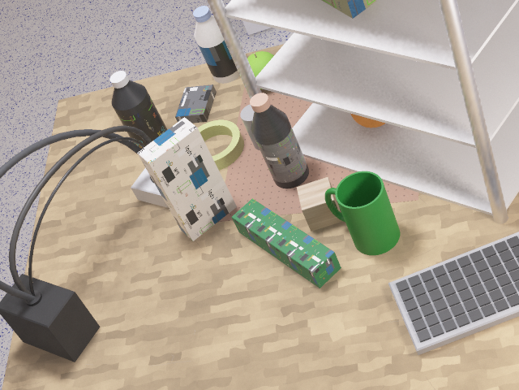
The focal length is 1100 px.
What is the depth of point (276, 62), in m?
1.789
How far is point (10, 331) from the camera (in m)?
2.669
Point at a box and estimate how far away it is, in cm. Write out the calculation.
Pixel: (187, 179)
Edges: (161, 194), (215, 164)
Size in the image = √((215 − 161)² + (194 − 164)²) = 62 px
True size ≈ 9.8 cm
Distance from the camera = focal length × true size / size in the image = 1100 × 9.8 / 62 = 173.9 cm
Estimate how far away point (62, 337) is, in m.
1.666
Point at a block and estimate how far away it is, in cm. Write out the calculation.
Pixel: (317, 204)
Edges: (311, 182), (325, 226)
Size in the image = √((325 − 311)² + (226 − 182)²) = 46 px
True size ≈ 7.2 cm
Distance from the camera = focal length × true size / size in the image = 1100 × 7.2 / 46 = 172.2 cm
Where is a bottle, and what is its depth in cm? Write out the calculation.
Pixel: (135, 107)
Edges: (117, 115), (150, 97)
Size in the image = √((150 − 117)² + (115 − 97)²) = 38 px
True size ≈ 6.5 cm
Distance from the camera = focal length × true size / size in the image = 1100 × 6.5 / 38 = 188.2 cm
